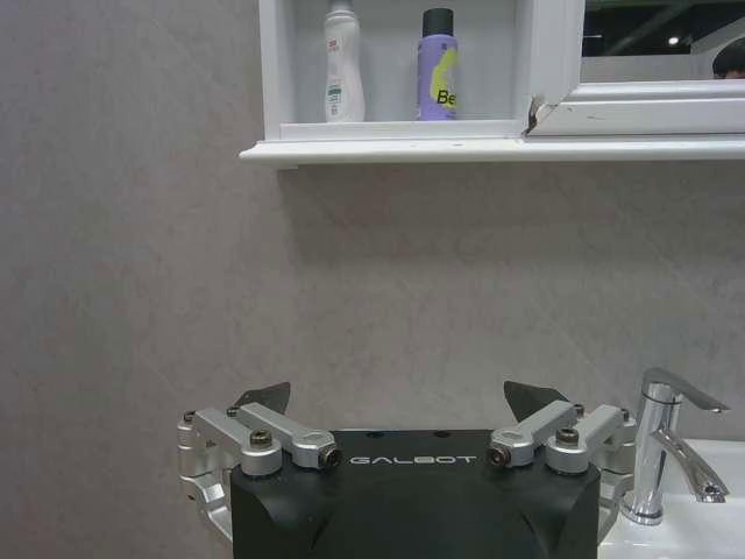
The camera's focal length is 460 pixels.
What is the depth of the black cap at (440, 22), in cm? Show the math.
True size ≈ 3.3 cm
Endpoints: (423, 22), (453, 22)
Size in the image = 453 − 423 = 30 px
Distance from the camera = focal length × true size / size in the image = 460 × 3.3 / 30 = 50.6 cm
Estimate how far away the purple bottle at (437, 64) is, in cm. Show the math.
True size ≈ 4.2 cm
Endpoints: (418, 64), (456, 64)
Size in the image = 456 − 418 = 38 px
Distance from the camera = focal length × true size / size in the image = 460 × 4.2 / 38 = 50.8 cm
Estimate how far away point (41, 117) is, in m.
0.624
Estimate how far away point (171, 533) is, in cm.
74.1
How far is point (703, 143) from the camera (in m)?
0.450
